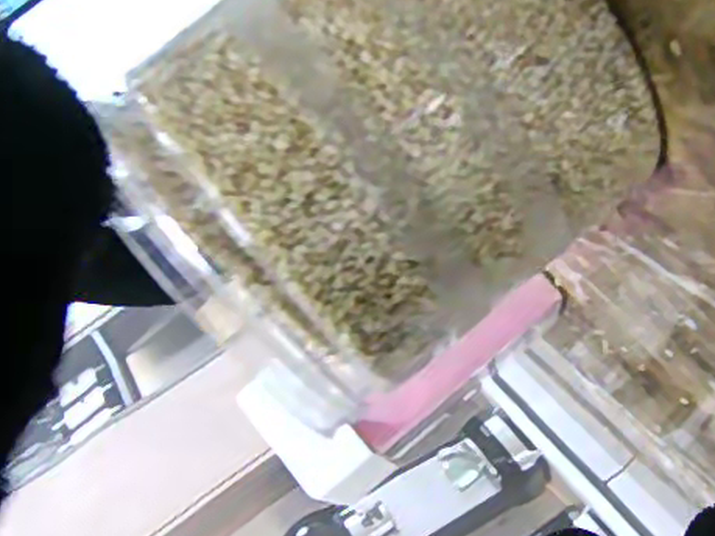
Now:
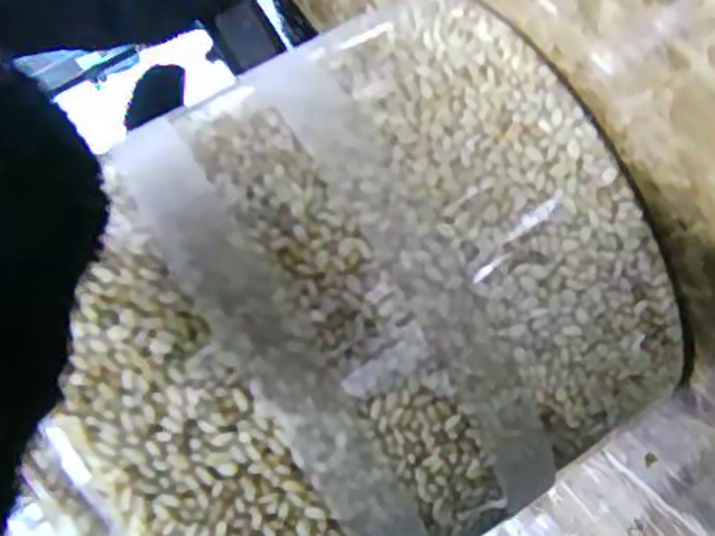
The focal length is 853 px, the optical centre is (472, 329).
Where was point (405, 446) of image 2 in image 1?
[457, 206]
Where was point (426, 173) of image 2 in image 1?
[451, 3]
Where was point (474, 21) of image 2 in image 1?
out of view
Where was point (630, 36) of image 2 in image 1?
out of view
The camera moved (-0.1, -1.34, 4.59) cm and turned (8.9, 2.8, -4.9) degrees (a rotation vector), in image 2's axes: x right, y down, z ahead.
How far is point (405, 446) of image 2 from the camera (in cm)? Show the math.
Same point in image 1: (457, 206)
Lens distortion: small
With the camera's turn undone = (457, 206) rotated by (-8.9, -2.8, 4.9) degrees = (420, 337)
Shift in y = 337 - 446 = -109 px
Pixels from centre = 337 - 329 = 8 px
Depth = (focal length * move down - pixels from centre * move ahead) / shift = (853 * (-1.34) - 8 * 4.59) / (-109) = (-1143.02 - 36.72) / (-109) = -1179.74 / (-109) = 10.8 cm
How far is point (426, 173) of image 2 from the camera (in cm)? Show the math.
Same point in image 1: (451, 3)
Lens distortion: small
With the camera's turn undone = (451, 3) rotated by (-8.9, -2.8, 4.9) degrees = (432, 145)
Shift in y = 145 - 173 = -28 px
Pixels from centre = 145 - 329 = -184 px
Depth = (focal length * move down - pixels from centre * move ahead) / shift = (853 * (-1.34) - (-184) * 4.59) / (-28) = (-1143.02 - (-844.56)) / (-28) = -298.46 / (-28) = 10.7 cm
